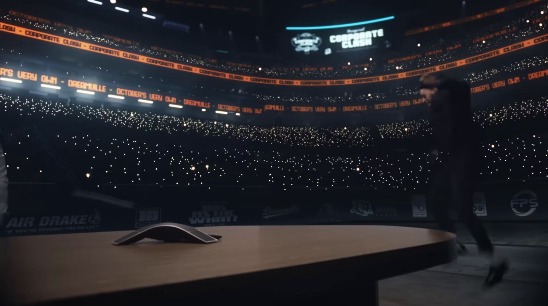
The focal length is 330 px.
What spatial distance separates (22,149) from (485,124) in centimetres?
1251

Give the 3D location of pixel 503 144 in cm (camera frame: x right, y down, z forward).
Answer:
(640, -25, 913)

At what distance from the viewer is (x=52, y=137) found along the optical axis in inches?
296

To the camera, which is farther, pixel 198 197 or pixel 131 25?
pixel 131 25

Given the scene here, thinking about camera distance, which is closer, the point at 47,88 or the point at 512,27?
the point at 47,88

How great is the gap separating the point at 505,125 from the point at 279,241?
37.8ft

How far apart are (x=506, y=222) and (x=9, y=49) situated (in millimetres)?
14711

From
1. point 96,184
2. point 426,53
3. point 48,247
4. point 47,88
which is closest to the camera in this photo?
point 48,247

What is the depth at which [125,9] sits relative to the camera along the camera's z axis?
14.5m

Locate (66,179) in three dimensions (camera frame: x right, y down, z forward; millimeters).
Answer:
(-4000, 514, 6320)

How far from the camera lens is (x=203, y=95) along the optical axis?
13.9 meters

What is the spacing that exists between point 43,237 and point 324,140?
12121 millimetres

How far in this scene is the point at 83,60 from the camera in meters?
11.9

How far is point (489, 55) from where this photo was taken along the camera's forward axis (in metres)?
13.6

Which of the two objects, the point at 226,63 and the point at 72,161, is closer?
the point at 72,161

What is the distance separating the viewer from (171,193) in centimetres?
675

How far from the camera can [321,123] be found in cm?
1606

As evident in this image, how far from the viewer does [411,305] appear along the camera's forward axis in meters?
1.89

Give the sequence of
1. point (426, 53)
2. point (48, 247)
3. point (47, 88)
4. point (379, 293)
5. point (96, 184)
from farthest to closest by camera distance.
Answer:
point (426, 53) > point (47, 88) > point (96, 184) > point (379, 293) > point (48, 247)

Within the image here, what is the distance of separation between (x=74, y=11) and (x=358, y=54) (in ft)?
45.5

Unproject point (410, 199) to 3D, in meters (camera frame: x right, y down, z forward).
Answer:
(3.63, 1.24, 8.75)

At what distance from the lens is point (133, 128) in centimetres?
1005

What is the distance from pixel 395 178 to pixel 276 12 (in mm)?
11829
